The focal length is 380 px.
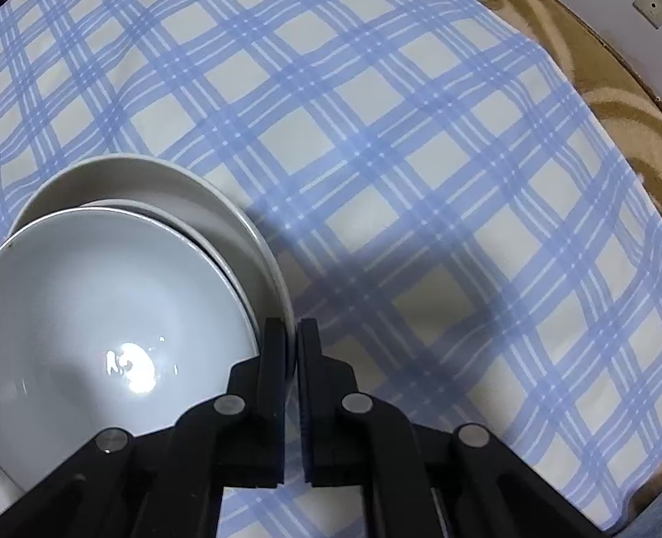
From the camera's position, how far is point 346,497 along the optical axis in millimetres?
162

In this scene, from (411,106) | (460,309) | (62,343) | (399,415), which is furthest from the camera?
(411,106)

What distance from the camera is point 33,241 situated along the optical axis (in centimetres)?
10.3

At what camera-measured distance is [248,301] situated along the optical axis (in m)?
0.116

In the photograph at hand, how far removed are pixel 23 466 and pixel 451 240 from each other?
21.0 cm

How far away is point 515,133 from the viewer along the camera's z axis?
0.186 meters

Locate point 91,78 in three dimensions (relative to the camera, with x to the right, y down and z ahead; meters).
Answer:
(-0.159, -0.127, 0.193)

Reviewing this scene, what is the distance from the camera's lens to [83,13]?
205 mm

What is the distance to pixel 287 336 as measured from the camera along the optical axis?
0.117 m

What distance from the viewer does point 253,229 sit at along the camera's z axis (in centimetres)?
12.2

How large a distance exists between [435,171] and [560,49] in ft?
0.597

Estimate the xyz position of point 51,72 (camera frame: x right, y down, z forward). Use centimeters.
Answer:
(-20.7, -14.5, 19.7)

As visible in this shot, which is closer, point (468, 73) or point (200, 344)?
point (200, 344)

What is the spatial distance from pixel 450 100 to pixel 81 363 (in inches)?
8.80

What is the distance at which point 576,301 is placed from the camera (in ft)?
0.560

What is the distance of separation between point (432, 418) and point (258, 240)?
0.365 feet

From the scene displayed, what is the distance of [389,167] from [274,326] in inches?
4.22

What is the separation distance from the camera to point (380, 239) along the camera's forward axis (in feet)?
0.568

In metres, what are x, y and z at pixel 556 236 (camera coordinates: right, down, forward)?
(0.121, -0.014, 0.175)

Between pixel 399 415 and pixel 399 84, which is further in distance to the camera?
pixel 399 84

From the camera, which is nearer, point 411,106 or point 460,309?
point 460,309

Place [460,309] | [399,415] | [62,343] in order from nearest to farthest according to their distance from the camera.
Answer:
[399,415] < [62,343] < [460,309]

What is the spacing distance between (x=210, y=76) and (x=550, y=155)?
0.669 ft
